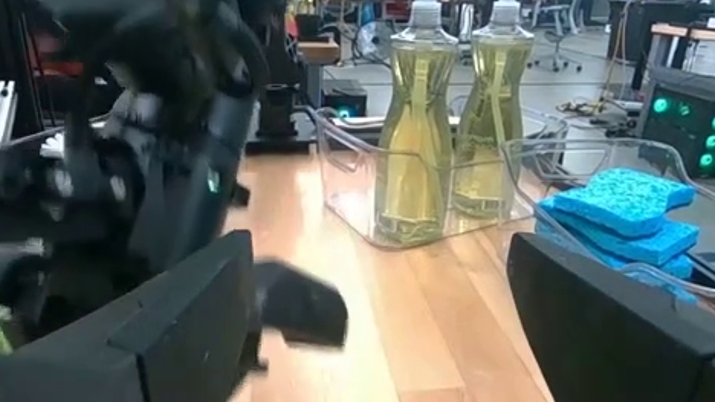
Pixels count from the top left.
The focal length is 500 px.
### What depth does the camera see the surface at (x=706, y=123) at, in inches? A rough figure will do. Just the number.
111

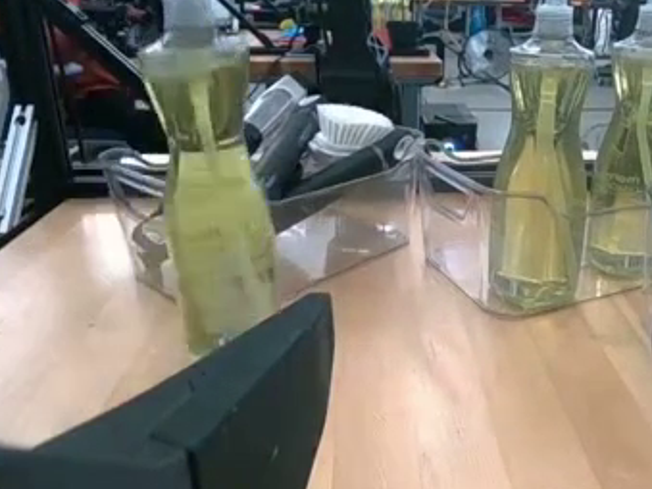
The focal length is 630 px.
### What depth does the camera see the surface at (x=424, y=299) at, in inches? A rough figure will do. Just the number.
21

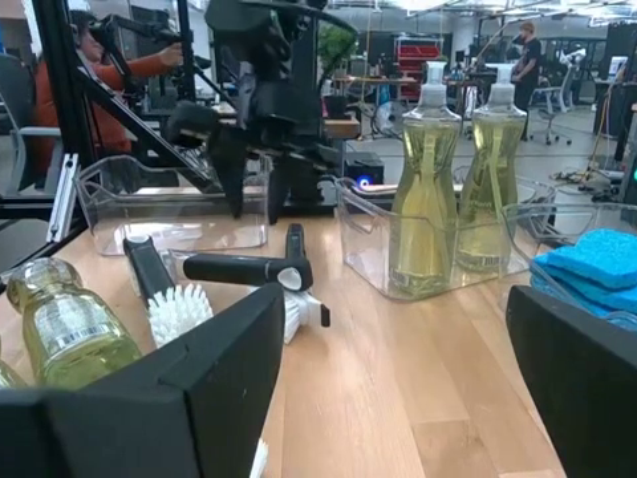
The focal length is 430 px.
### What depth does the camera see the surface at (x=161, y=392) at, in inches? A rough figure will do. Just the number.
2

